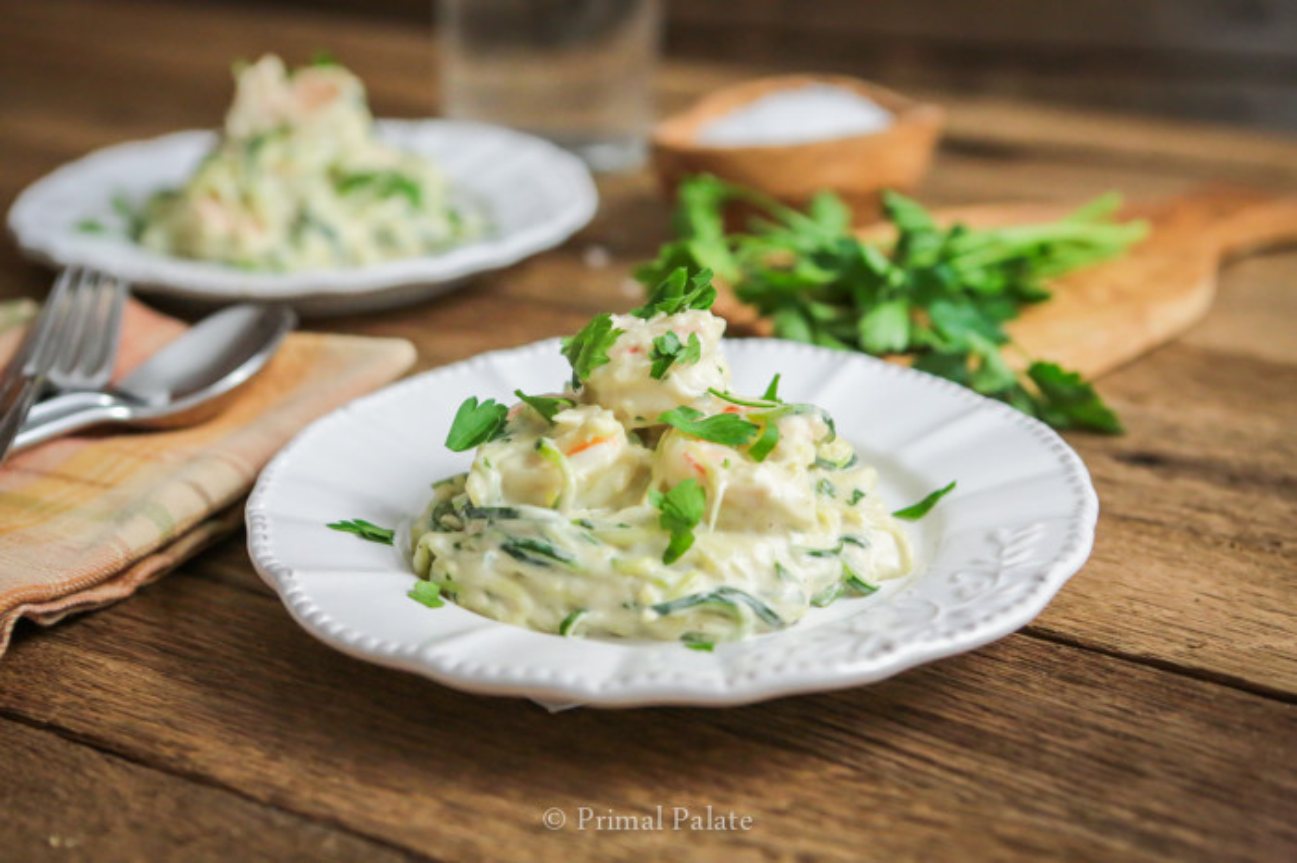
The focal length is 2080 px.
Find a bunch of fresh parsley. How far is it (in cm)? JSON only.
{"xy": [903, 284], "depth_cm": 65.5}
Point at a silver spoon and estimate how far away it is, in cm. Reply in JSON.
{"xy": [173, 378], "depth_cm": 61.8}
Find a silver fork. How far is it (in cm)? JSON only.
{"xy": [88, 337], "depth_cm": 62.8}
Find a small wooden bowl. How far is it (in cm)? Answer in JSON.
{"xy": [805, 160], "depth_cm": 77.6}
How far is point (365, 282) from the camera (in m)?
0.677
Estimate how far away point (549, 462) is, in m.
0.499
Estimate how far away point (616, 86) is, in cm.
92.0
